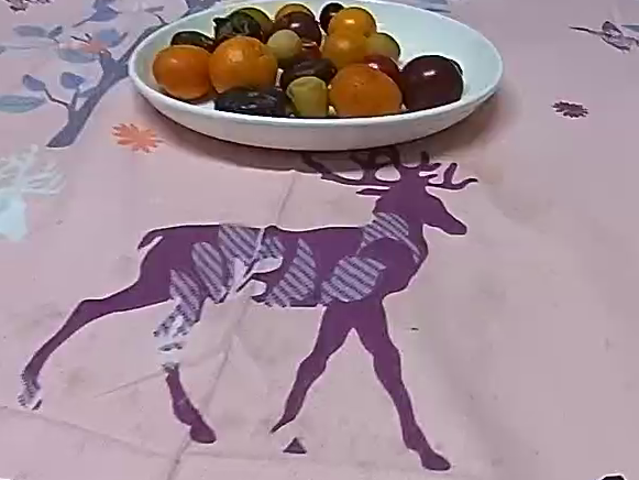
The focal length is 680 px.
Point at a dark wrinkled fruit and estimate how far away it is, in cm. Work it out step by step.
Location: (249, 99)
Endpoints: (215, 101), (287, 101)
Size in the image = 287 − 215 = 72 px
Real size ≈ 4.3 cm
Depth = focal length × real size ÷ size in the image = 680 × 4.3 ÷ 72 = 40.6 cm
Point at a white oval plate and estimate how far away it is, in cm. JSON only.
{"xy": [419, 30], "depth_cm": 50.7}
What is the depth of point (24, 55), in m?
0.533
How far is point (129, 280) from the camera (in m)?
0.310
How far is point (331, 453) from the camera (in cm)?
23.3
